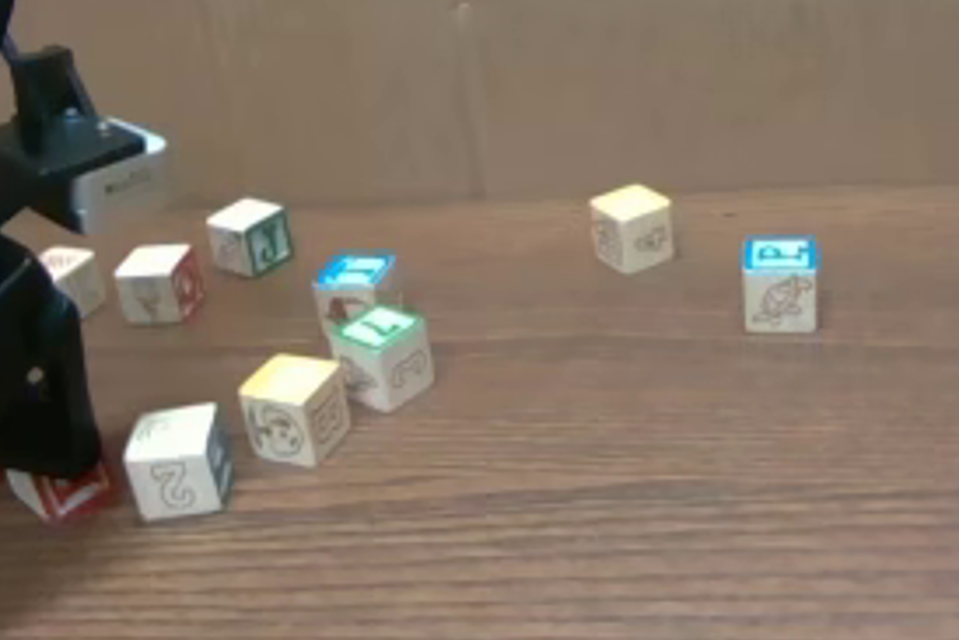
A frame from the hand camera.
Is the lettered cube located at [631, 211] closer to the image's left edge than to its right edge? No.
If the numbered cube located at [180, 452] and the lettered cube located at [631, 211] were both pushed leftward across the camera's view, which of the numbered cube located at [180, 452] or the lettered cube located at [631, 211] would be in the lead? The numbered cube.
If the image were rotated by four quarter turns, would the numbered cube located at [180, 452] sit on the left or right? Left.
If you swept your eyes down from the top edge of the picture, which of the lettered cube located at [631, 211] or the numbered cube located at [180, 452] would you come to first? The lettered cube.
